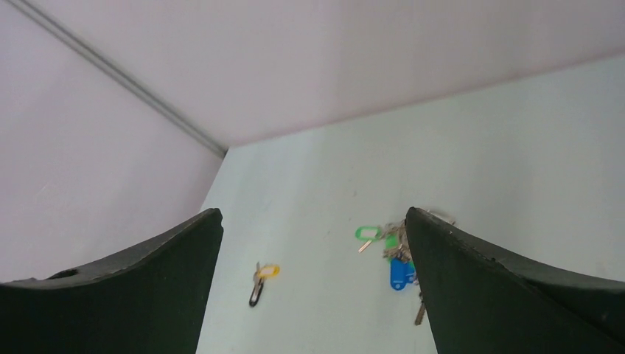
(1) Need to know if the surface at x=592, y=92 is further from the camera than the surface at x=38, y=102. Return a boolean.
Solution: false
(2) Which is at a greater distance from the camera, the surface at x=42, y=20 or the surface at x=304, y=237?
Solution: the surface at x=42, y=20
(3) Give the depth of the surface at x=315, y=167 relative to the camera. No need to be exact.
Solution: around 28in
